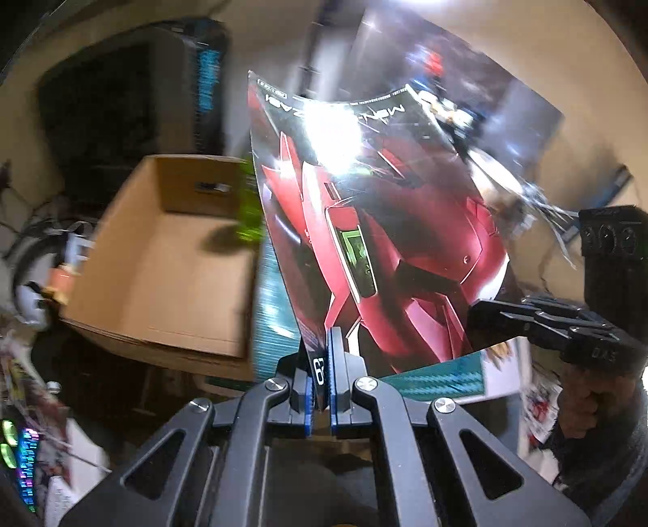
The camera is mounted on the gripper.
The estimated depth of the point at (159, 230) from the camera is 44.8 cm.
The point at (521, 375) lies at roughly 50.3 cm from the camera.
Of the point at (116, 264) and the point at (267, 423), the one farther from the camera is the point at (116, 264).
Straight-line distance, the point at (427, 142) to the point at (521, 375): 70.6 cm.
